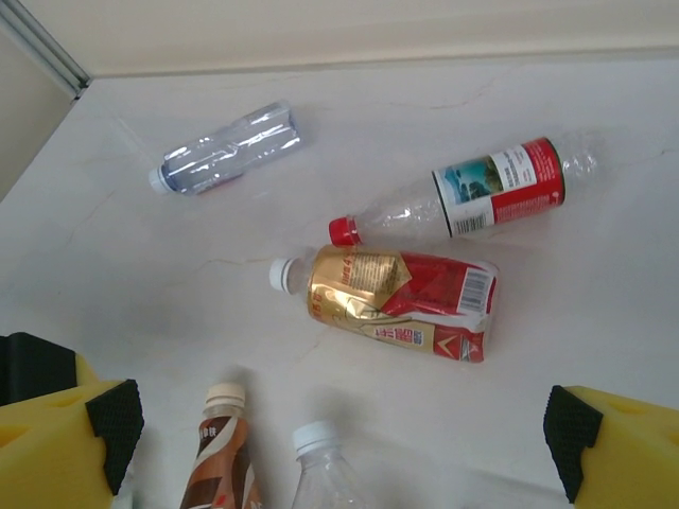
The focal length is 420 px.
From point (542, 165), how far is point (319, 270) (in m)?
0.18

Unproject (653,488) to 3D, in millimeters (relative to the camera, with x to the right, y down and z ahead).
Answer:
(49, 37, 65)

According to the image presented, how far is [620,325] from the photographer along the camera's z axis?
0.30 metres

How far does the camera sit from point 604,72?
418 millimetres

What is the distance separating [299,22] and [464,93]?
233mm

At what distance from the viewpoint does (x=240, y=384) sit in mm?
365

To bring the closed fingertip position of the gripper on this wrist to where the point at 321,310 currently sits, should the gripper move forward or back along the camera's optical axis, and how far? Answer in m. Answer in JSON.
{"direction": "forward", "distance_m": 0.232}

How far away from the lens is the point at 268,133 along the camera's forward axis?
46.1 cm

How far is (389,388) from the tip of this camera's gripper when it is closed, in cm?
24.8

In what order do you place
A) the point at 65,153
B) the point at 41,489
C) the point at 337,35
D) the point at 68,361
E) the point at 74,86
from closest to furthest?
the point at 41,489
the point at 68,361
the point at 337,35
the point at 65,153
the point at 74,86

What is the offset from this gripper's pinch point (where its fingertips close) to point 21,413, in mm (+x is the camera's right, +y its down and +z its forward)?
(-58, -5, -20)

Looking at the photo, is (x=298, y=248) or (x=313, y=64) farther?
(x=313, y=64)

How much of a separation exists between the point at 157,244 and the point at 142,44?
367 millimetres

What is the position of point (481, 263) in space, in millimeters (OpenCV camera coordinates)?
(101, 6, 291)

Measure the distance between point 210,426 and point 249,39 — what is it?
0.50m

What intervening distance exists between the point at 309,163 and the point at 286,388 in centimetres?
24.6

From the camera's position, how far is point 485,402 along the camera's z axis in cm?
30.4

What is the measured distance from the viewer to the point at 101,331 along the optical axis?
43.8 centimetres

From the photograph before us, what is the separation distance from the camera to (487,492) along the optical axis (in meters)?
0.28

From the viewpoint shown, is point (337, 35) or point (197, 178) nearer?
point (197, 178)

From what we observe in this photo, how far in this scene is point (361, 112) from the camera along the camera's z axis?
1.596 feet

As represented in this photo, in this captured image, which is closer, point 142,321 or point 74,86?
point 142,321

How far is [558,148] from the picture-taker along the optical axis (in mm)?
308

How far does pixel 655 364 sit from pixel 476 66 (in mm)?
350

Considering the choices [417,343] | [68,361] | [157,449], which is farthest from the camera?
[157,449]

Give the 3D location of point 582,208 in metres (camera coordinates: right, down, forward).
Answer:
(0.210, -0.040, 0.355)

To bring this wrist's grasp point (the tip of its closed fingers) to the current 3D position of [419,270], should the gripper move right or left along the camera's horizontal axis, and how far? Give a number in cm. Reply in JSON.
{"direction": "right", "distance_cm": 5.7}
